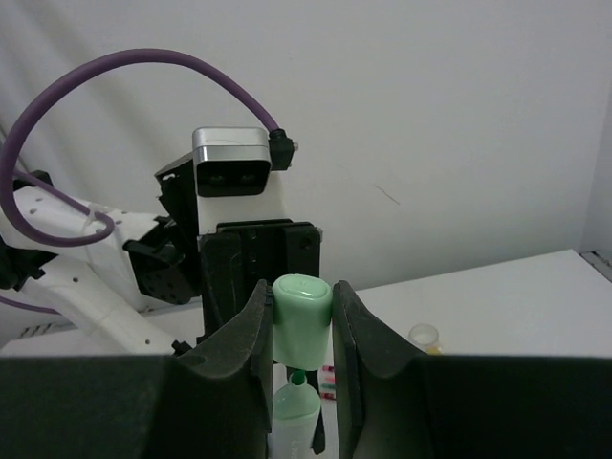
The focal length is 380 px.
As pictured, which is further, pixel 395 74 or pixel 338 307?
pixel 395 74

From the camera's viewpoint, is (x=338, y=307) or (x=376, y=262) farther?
(x=376, y=262)

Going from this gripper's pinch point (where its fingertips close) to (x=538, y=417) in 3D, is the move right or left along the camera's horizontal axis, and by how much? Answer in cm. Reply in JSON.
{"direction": "right", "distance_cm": 2.1}

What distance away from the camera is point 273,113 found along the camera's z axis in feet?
2.299

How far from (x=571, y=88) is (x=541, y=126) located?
0.259 ft

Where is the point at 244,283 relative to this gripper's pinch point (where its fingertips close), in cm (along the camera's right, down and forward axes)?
(-3.9, 0.8, 8.2)

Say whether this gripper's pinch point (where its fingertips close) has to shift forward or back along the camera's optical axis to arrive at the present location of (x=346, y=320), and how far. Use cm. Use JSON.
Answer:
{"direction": "back", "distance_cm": 4.6}

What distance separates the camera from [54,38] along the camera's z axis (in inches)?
24.46

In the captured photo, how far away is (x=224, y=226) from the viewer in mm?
235

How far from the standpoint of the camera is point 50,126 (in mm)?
690

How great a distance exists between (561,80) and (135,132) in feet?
2.624

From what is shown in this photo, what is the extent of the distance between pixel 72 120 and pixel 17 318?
57.2cm

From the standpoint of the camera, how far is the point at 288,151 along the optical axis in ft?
0.718

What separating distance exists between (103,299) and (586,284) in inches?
31.38

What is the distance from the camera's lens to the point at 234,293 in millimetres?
223

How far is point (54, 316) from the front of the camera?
36.67 inches

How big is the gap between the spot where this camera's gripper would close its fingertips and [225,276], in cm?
8.8

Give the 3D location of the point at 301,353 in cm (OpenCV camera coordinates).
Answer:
(-0.3, 4.4, 13.7)

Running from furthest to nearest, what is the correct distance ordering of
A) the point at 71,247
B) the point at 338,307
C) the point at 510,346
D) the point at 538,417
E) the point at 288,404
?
the point at 510,346, the point at 71,247, the point at 288,404, the point at 338,307, the point at 538,417

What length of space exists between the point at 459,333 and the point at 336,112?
456mm

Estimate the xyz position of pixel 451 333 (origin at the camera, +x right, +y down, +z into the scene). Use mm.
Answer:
(246, 177, 654)

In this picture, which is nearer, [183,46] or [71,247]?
[71,247]

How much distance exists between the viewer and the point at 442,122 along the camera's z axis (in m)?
0.721

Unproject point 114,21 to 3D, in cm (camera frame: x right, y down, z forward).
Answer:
(-32.3, -34.7, 61.2)

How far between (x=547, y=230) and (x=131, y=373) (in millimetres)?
989

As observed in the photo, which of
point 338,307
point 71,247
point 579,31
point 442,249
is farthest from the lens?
point 442,249

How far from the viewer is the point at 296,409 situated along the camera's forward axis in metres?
0.170
